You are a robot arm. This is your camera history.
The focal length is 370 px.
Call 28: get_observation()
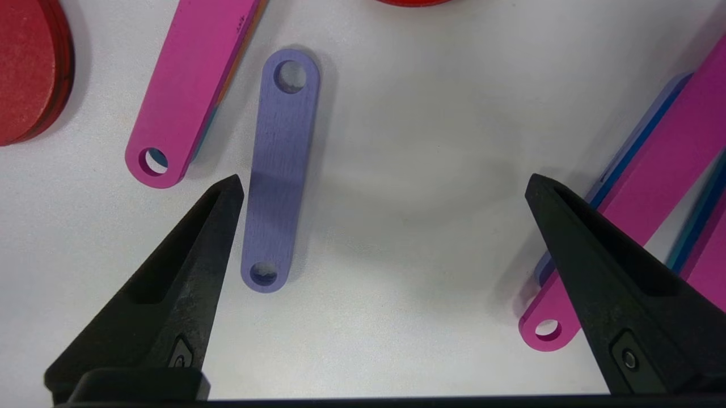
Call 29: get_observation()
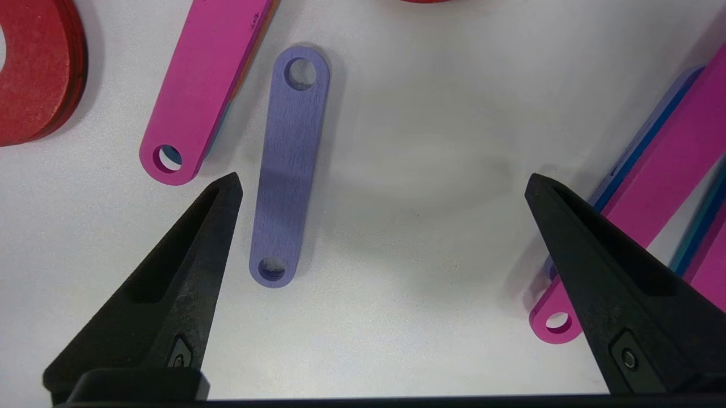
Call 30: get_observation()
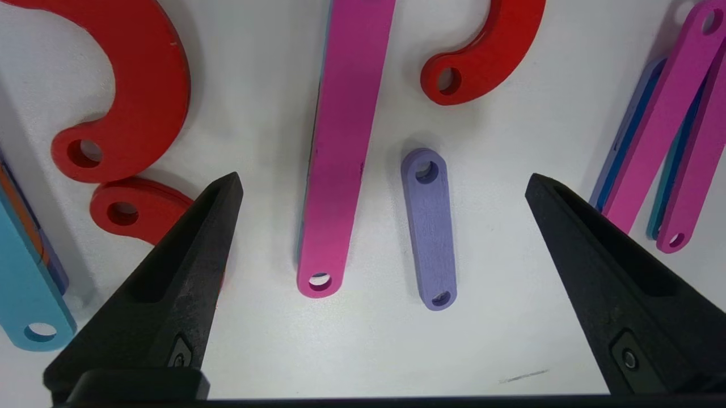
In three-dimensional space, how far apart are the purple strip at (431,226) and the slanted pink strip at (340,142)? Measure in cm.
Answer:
5.9 cm
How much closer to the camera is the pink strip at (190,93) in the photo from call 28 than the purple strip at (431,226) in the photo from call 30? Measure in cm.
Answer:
4.8 cm
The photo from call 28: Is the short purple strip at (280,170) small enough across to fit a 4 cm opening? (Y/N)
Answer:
Y
